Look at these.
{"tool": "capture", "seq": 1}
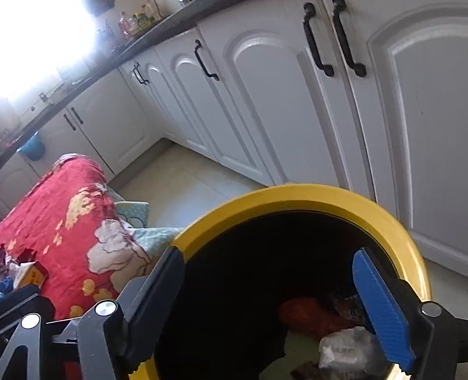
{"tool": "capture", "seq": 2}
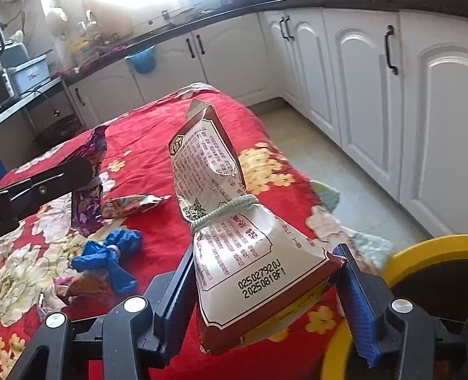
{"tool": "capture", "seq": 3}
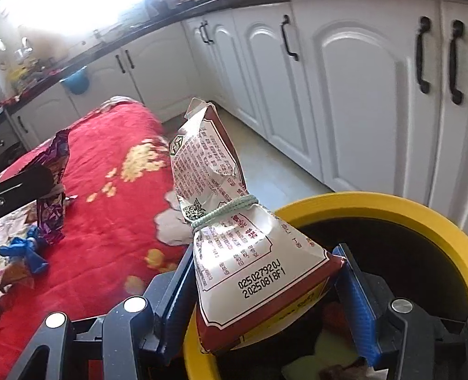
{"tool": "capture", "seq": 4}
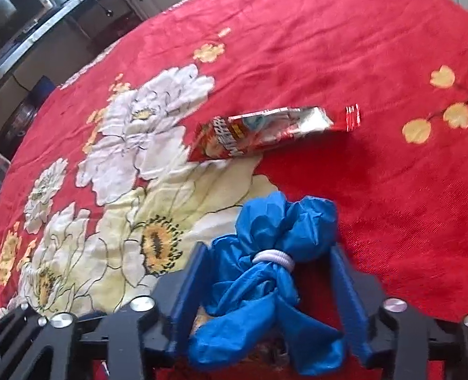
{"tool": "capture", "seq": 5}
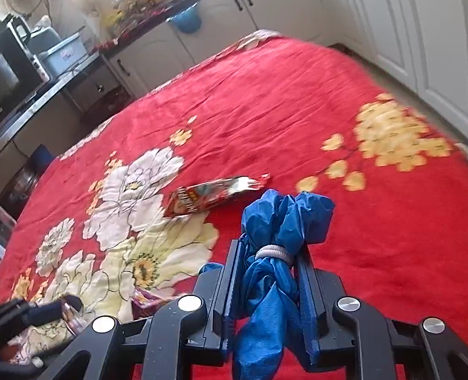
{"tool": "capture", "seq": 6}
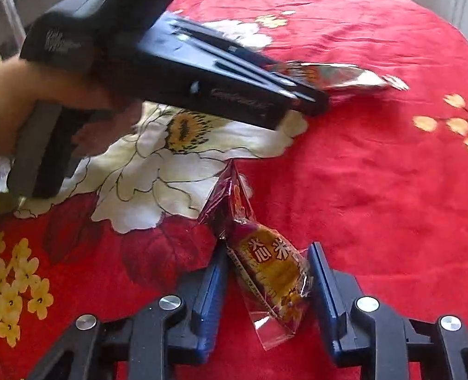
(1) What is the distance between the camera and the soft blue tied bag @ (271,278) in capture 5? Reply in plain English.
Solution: Depth: 103 mm.
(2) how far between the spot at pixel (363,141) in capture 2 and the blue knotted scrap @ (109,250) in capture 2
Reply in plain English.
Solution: Approximately 902 mm.
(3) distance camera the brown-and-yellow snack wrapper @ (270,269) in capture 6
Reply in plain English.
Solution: Depth: 110 mm.
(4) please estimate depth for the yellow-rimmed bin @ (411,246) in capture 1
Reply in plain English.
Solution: Close to 179 mm.
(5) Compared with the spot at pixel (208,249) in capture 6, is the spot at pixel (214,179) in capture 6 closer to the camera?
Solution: no
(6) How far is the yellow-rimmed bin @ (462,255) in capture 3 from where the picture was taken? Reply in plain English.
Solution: Approximately 188 mm.
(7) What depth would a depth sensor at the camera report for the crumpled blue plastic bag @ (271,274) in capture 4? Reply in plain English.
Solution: Maybe 104 mm.
